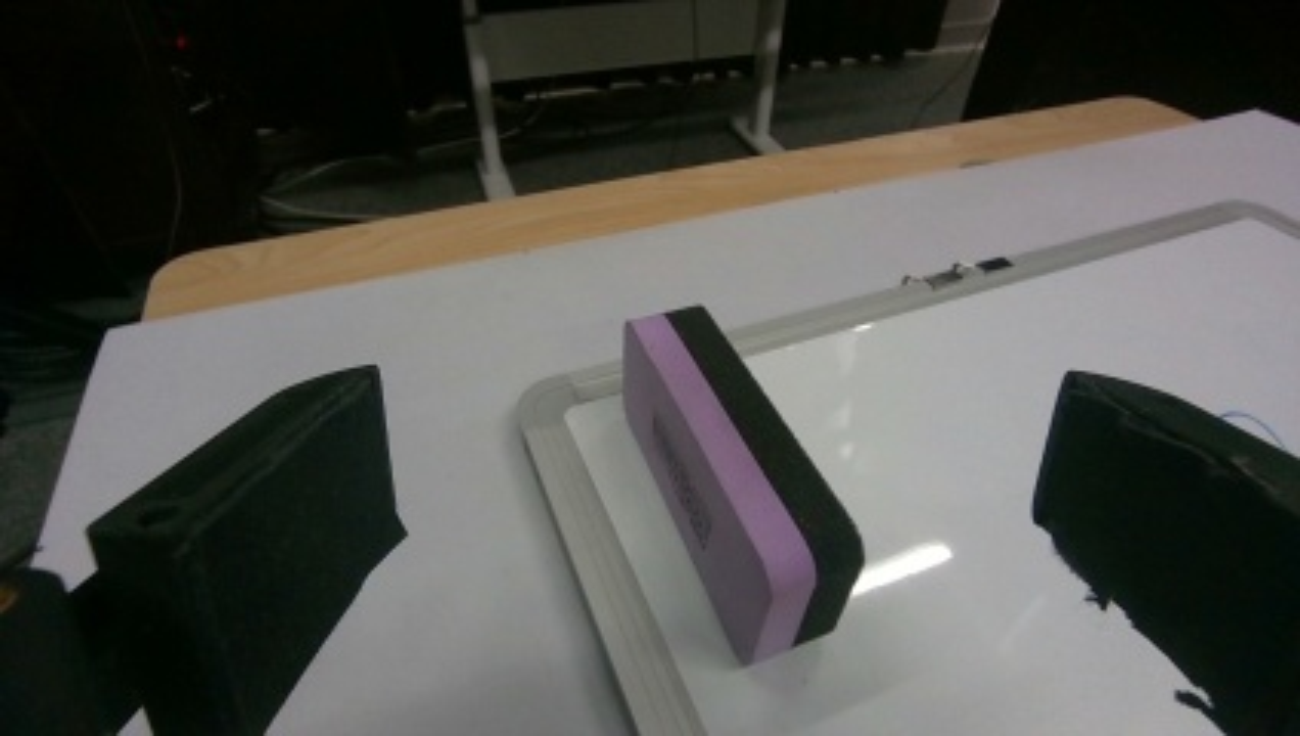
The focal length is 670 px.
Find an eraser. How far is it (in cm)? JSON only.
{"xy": [764, 525], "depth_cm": 16.5}
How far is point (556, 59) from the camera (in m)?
1.615
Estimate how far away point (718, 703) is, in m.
0.182
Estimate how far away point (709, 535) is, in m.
0.192
